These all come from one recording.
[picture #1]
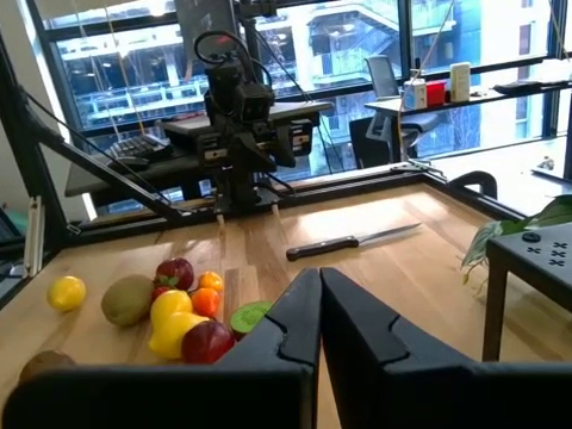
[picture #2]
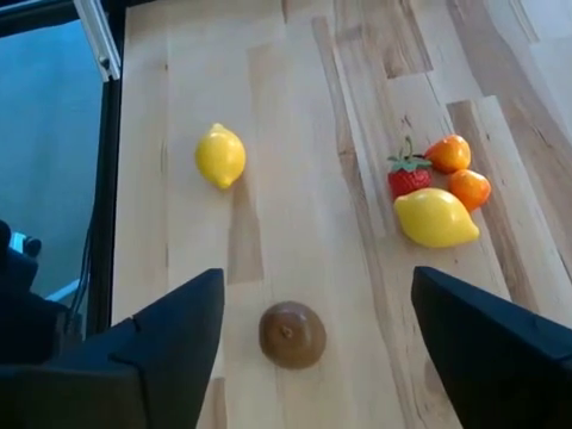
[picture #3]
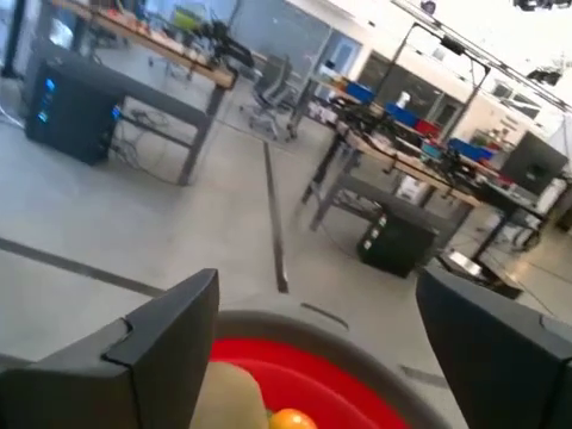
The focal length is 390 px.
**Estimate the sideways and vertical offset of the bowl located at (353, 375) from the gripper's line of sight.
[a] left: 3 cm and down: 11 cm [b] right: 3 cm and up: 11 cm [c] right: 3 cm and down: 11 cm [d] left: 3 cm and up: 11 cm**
c

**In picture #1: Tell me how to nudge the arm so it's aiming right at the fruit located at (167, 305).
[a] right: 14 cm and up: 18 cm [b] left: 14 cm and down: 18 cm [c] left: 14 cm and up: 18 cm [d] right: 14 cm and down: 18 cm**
b

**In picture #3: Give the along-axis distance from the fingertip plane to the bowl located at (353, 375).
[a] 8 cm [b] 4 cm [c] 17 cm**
a

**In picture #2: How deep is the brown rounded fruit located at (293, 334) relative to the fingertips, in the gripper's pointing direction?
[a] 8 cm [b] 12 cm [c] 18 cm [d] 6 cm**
b

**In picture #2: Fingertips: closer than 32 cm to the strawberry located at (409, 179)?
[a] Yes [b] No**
a

